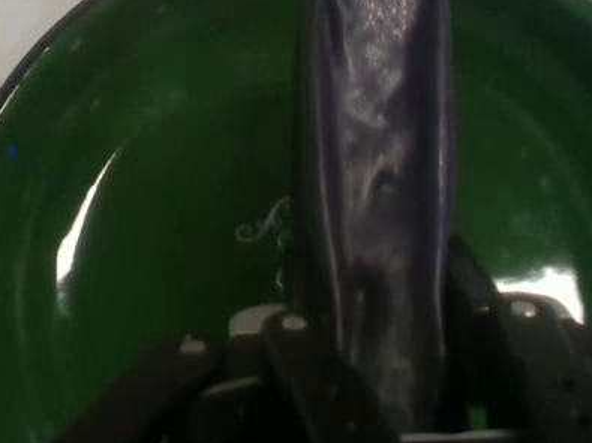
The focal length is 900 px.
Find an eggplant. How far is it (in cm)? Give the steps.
Location: (370, 151)
Edge pixels: (303, 158), (453, 159)
Size in the image = sqrt((453 - 303)^2 + (159 - 158)^2) = 150 px
True size ≈ 2.9 cm
Distance from the camera = focal length * true size / size in the image = 900 * 2.9 / 150 = 17.4 cm
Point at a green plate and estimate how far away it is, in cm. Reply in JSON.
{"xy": [105, 228], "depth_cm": 28.5}
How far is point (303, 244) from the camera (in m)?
0.17
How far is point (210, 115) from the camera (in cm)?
29.8
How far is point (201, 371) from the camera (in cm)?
12.7
